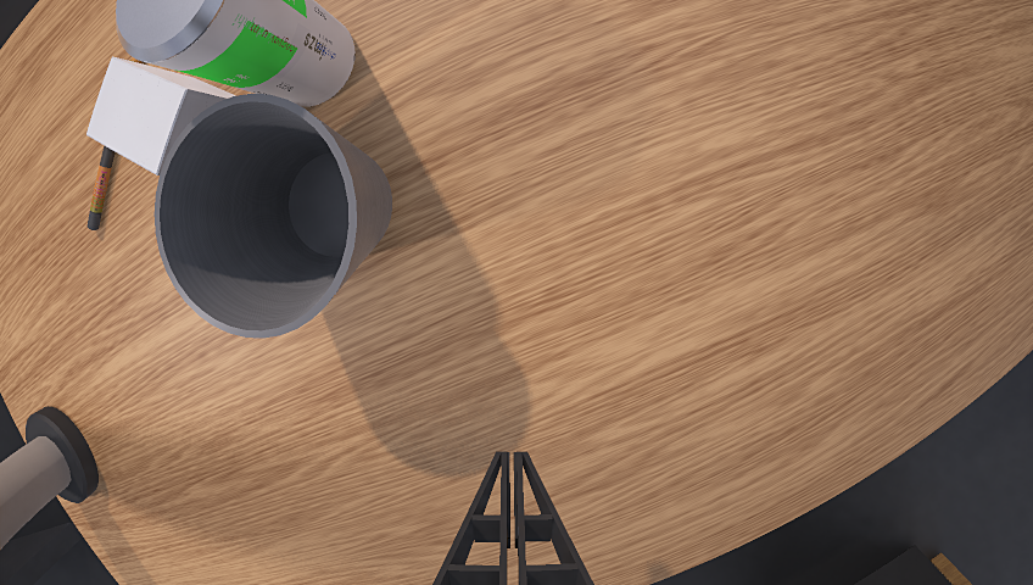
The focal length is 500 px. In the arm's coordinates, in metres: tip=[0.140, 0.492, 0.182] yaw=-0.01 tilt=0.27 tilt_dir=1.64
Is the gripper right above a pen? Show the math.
Pen: pixel (101, 184)
Going straight down, the gripper lands at: (515, 321)
Offset right in the picture ≈ -0.277 m
Offset up in the picture ≈ 0.092 m
Picture right, in the arm's axes = (cos(yaw), sin(yaw)) = (cos(-0.01), sin(-0.01)) = (1.000, -0.010)
Picture up, in the arm's axes = (-sin(yaw), cos(yaw)) = (0.010, 1.000)
Move = offset right × picture right + offset up × picture up = -0.277 × (1.000, -0.010) + 0.092 × (0.010, 1.000) = (-0.276, 0.095) m
New position = tip + move = (0.140, 0.492) + (-0.276, 0.095) = (-0.136, 0.587) m
Distance to move = √((-0.276)² + 0.095²) = 0.292 m
Lined up (within 0.02 m)? 0.292 ≥ 0.02, so no
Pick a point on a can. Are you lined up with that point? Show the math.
Can: pixel (243, 44)
Going straight down, the gripper lands at: (515, 321)
Offset right in the picture ≈ -0.093 m
Offset up in the picture ≈ 0.128 m
Picture right, in the arm's axes = (cos(yaw), sin(yaw)) = (cos(-0.01), sin(-0.01)) = (1.000, -0.010)
Picture up, in the arm's axes = (-sin(yaw), cos(yaw)) = (0.010, 1.000)
Move = offset right × picture right + offset up × picture up = -0.093 × (1.000, -0.010) + 0.128 × (0.010, 1.000) = (-0.092, 0.129) m
New position = tip + move = (0.140, 0.492) + (-0.092, 0.129) = (0.048, 0.621) m
Distance to move = √((-0.092)² + 0.129²) = 0.158 m
Lined up (within 0.02 m)? 0.158 ≥ 0.02, so no
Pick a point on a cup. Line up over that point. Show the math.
Cup: pixel (266, 215)
Going straight down, the gripper lands at: (515, 321)
Offset right in the picture ≈ -0.129 m
Offset up in the picture ≈ 0.063 m
Picture right, in the arm's axes = (cos(yaw), sin(yaw)) = (cos(-0.01), sin(-0.01)) = (1.000, -0.010)
Picture up, in the arm's axes = (-sin(yaw), cos(yaw)) = (0.010, 1.000)
Move = offset right × picture right + offset up × picture up = -0.129 × (1.000, -0.010) + 0.063 × (0.010, 1.000) = (-0.128, 0.064) m
New position = tip + move = (0.140, 0.492) + (-0.128, 0.064) = (0.012, 0.556) m
Distance to move = √((-0.128)² + 0.064²) = 0.143 m
Lined up before moving (within 0.02 m)? 0.143 ≥ 0.02, so no
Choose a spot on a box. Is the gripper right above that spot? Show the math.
Box: pixel (148, 110)
Going straight down, the gripper lands at: (515, 321)
Offset right in the picture ≈ -0.167 m
Offset up in the picture ≈ 0.118 m
Picture right, in the arm's axes = (cos(yaw), sin(yaw)) = (cos(-0.01), sin(-0.01)) = (1.000, -0.010)
Picture up, in the arm's axes = (-sin(yaw), cos(yaw)) = (0.010, 1.000)
Move = offset right × picture right + offset up × picture up = -0.167 × (1.000, -0.010) + 0.118 × (0.010, 1.000) = (-0.166, 0.120) m
New position = tip + move = (0.140, 0.492) + (-0.166, 0.120) = (-0.026, 0.612) m
Distance to move = √((-0.166)² + 0.120²) = 0.205 m
Lined up (within 0.02 m)? 0.205 ≥ 0.02, so no
